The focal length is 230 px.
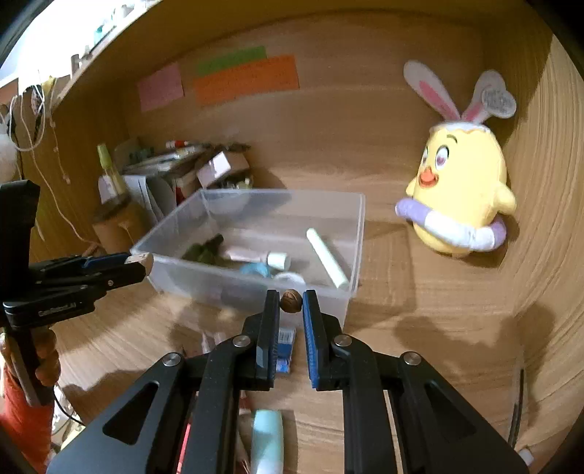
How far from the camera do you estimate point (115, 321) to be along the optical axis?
0.239 metres

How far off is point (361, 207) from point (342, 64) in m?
0.235

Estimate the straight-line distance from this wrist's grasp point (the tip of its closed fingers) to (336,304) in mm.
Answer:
56

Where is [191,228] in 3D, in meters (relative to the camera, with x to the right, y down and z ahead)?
(-0.151, -0.022, 0.328)

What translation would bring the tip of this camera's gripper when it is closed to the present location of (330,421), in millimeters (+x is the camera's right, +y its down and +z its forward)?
(33, 108, 8)

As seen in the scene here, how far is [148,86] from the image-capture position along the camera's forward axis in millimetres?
351

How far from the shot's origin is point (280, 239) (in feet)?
1.104

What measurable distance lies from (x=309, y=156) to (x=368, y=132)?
0.113m

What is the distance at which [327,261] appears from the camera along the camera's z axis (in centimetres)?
26.6

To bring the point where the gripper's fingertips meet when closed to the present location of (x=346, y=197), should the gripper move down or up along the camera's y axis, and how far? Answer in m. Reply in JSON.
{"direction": "up", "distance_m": 0.094}

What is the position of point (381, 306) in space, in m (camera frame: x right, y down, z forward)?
(0.101, 0.069, 0.222)

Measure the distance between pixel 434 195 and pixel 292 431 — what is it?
27.8 cm

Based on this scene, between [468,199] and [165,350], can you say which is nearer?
[468,199]

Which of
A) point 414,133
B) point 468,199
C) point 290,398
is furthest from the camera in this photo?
point 414,133

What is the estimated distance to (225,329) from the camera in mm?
226

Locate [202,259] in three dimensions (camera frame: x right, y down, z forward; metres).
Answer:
(-0.107, 0.020, 0.268)

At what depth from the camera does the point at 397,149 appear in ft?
1.044

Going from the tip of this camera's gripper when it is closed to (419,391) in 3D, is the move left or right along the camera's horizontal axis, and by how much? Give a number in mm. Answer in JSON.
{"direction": "right", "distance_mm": 36}

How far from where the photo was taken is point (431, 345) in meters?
0.171

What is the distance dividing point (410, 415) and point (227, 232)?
0.363 m

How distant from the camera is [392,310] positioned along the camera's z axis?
0.707 feet

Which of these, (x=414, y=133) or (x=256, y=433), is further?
(x=414, y=133)

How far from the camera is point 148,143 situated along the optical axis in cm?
44.7

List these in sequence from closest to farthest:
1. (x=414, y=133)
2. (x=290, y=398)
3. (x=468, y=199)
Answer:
(x=290, y=398)
(x=468, y=199)
(x=414, y=133)

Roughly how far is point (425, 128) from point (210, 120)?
39.2 centimetres

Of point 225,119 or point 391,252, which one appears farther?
point 225,119

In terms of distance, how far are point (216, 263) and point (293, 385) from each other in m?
0.184
